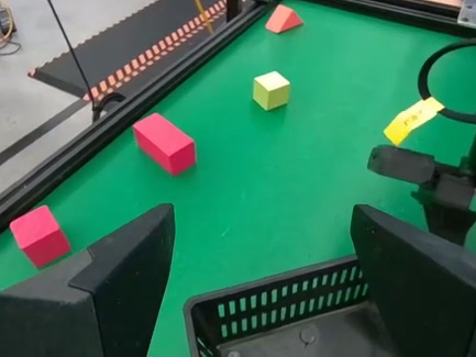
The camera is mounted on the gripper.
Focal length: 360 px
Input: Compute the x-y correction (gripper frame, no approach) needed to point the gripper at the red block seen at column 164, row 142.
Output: left: 7.5 cm, then down: 4.3 cm
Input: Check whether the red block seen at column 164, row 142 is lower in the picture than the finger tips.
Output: no
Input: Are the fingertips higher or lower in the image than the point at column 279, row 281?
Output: higher
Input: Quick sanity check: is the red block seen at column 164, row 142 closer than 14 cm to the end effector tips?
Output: no
